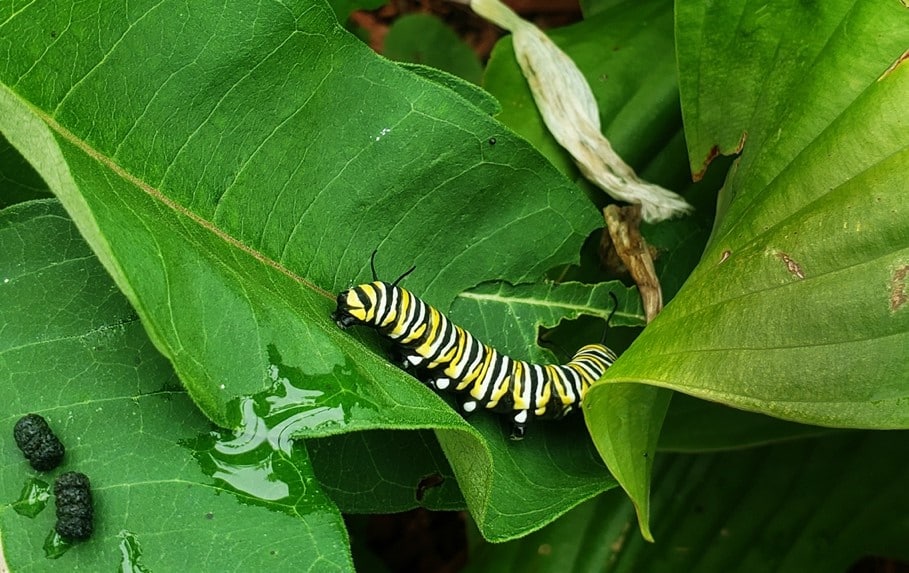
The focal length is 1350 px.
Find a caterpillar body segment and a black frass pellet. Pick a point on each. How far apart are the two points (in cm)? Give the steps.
Caterpillar body segment: at (470, 358), depth ≈ 20.9 cm
Black frass pellet: at (73, 506), depth ≈ 18.0 cm
Difference in the image plane ≈ 5.6 cm
Depth difference = 20.9 − 18.0 = 2.9 cm
Distance = √(difference in the image plane² + depth difference²) = √(5.6² + 2.9²) = 6.3 cm
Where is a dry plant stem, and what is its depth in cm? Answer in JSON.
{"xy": [635, 254], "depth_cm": 22.8}
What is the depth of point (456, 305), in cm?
21.8
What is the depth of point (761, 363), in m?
0.174
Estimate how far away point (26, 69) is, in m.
0.175
